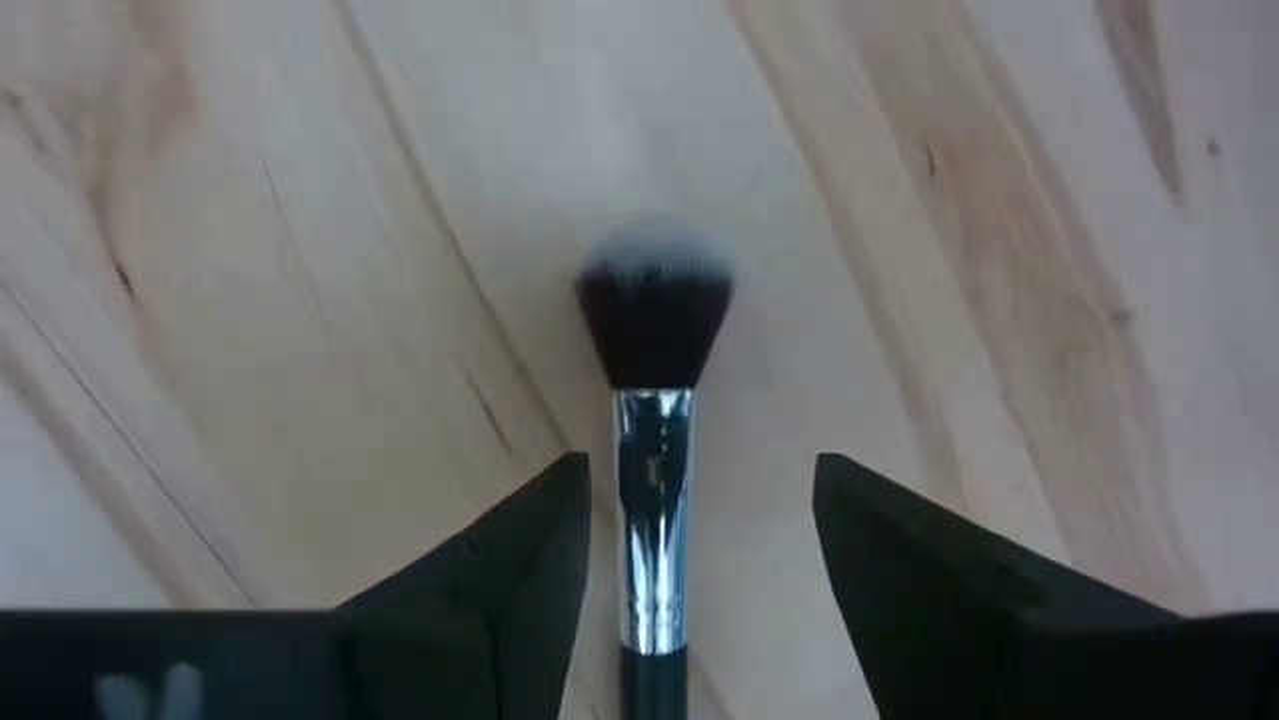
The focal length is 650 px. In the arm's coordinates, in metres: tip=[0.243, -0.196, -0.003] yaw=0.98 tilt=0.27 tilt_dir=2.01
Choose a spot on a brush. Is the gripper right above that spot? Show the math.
Brush: at (654, 401)
Spot straight below the gripper: (695, 462)
Error right in the picture ≈ -0.008 m
Error up in the picture ≈ 0.012 m
Picture right, in the arm's axes = (cos(yaw), sin(yaw)) = (cos(0.98), sin(0.98)) = (0.557, 0.830)
Picture up, in the arm's axes = (-sin(yaw), cos(yaw)) = (-0.830, 0.557)
Move = error right * picture right + error up * picture up = -0.008 * (0.557, 0.830) + 0.012 * (-0.830, 0.557) = (-0.014, 0.000) m
Target = tip + move = (0.243, -0.196) + (-0.014, 0.000) = (0.229, -0.196) m
Distance to move = sqrt((-0.014)^2 + 0.000^2) = 0.014 m
Lined up (within 0.02 m)? 0.014 < 0.02, so yes
